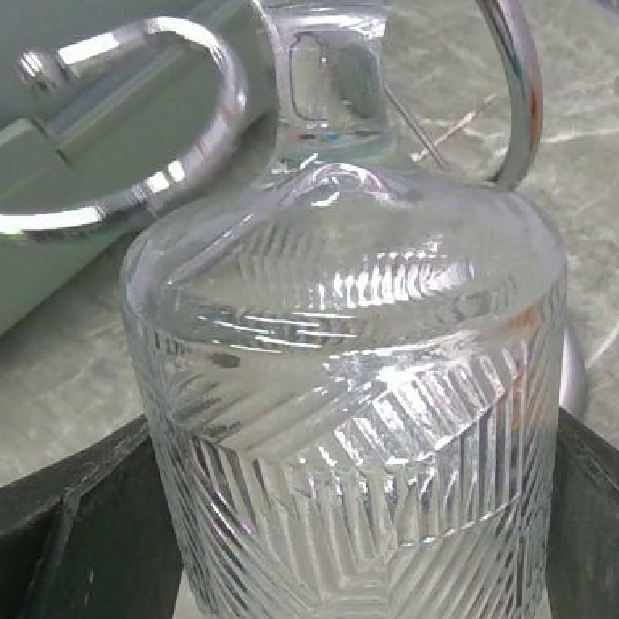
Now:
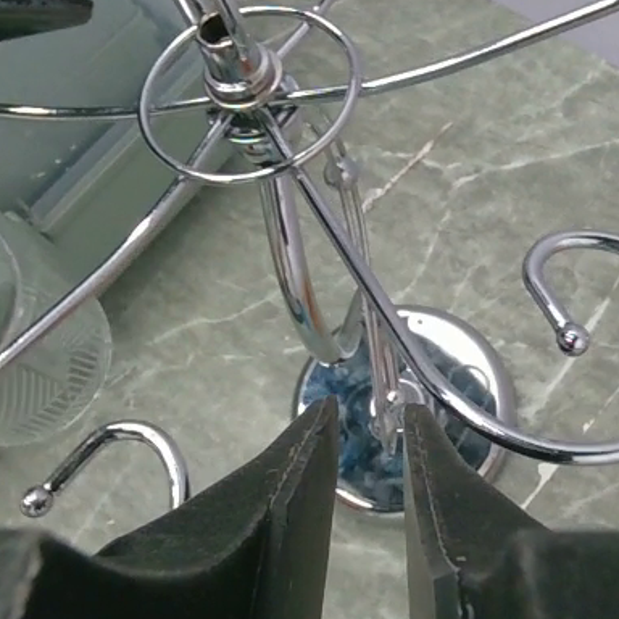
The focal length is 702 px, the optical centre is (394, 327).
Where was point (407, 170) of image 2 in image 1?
[446, 137]
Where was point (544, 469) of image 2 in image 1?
hidden
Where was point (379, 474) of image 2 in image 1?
hidden
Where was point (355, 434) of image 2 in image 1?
hidden
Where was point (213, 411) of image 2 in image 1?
hidden
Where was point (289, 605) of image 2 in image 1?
on the gripper
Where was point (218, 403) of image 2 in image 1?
hidden
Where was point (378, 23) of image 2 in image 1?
out of view
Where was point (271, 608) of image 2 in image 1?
on the gripper
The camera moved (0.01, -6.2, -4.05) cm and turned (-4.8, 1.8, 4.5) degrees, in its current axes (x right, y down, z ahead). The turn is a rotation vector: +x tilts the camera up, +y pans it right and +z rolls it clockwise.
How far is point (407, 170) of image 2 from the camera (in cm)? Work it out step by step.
In image 1: (446, 137)
Lens distortion: small
With the camera's turn undone = (446, 137) rotated by (4.8, -1.8, -4.5) degrees = (407, 70)
Disparity in y = 70 − 170 = -100 px
Pixels from centre = 70 − 327 = -257 px
Depth = (focal length × move down − pixels from centre × move ahead) ÷ disparity = (702 × (-6.2) − (-257) × (-4.05)) ÷ (-100) = (-4352.4 − 1040.85) ÷ (-100) = -5393.25 ÷ (-100) = 53.9 cm
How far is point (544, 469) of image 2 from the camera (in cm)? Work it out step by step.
In image 1: hidden, so can't triangulate
Depth by eye ≈ 44.5 cm
